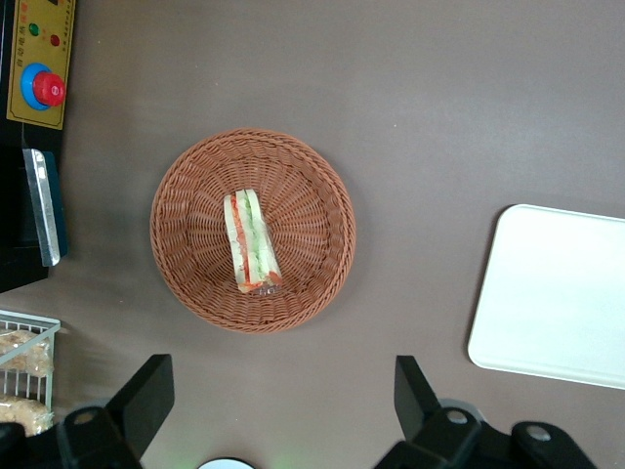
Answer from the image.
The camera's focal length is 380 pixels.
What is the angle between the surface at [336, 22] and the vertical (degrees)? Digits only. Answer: 90
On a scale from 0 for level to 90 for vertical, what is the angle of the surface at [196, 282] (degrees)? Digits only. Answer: 52
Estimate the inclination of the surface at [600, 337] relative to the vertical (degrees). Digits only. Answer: 90
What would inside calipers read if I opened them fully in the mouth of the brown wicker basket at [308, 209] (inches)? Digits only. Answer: 10.8
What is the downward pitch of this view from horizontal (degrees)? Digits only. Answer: 80
